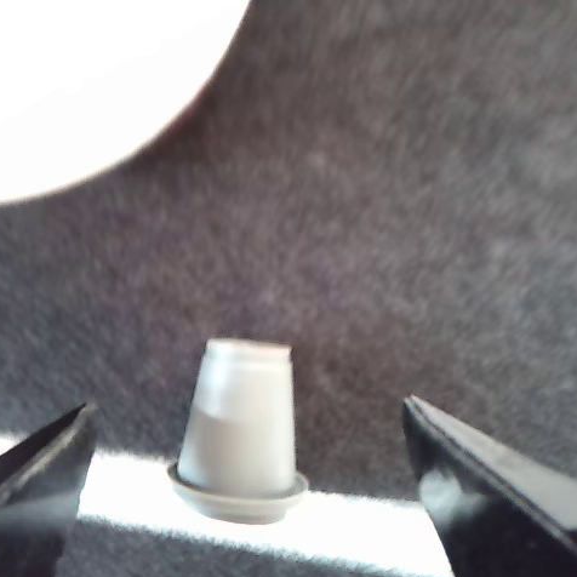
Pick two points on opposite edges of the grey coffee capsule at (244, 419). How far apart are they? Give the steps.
Actual span ≈ 4.3 cm
Endpoints: (233, 521), (254, 342)
Span in pixels = √((254 - 233)² + (521 - 342)²) = 180 px
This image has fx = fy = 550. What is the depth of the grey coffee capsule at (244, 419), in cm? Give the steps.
Distance = focal length × actual span / span in pixels = 550 × 4.3 / 180 = 13.1 cm
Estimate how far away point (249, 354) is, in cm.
13.6
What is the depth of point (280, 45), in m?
0.140
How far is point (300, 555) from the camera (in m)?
0.169
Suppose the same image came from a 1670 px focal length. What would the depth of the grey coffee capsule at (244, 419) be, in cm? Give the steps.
Distance = focal length × actual span / span in pixels = 1670 × 4.3 / 180 = 39.9 cm
